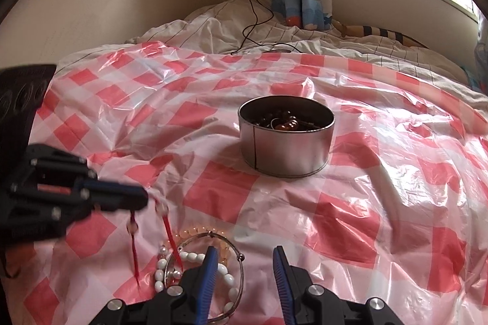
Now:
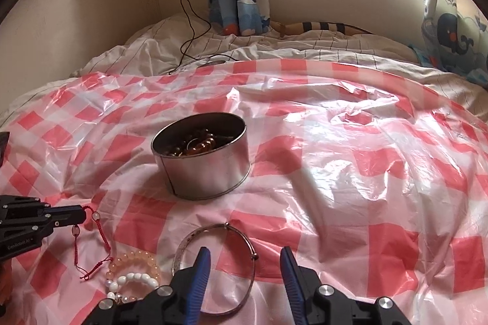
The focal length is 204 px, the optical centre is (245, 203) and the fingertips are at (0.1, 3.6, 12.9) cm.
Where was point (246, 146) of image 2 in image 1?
[332, 134]
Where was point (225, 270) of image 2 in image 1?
[313, 248]
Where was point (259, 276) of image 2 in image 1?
[342, 257]
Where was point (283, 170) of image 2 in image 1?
[361, 164]
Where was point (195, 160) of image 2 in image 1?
[288, 137]
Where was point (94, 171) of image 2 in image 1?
[157, 133]
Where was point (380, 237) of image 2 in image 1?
[441, 239]
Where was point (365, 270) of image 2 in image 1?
[428, 266]
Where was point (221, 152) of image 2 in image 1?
[313, 135]
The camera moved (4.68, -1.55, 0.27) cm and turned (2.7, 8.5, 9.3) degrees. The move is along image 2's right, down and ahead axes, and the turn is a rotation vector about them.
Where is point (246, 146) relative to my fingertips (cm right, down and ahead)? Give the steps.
Same point in image 1: (332, 134)
Lens distortion: too large to triangulate
Depth by eye ≈ 19.3 cm
Right of the camera ≈ 0.1 cm
Down from the camera ≈ -5.6 cm
From the fingertips = (right, down, depth) − fingertips = (0.1, -5.6, 19.3) − (0.1, 3.6, 12.9) = (0.0, -9.2, 6.4) cm
Between the fingers? no
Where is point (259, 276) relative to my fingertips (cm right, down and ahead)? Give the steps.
Same point in image 1: (342, 257)
Lens distortion: too large to triangulate
Depth by eye ≈ 13.2 cm
Right of the camera ≈ 1.0 cm
Down from the camera ≈ 5.0 cm
From the fingertips = (right, down, depth) − fingertips = (1.0, 5.0, 13.2) − (0.1, 3.6, 12.9) = (0.9, 1.4, 0.3) cm
Between the fingers? maybe
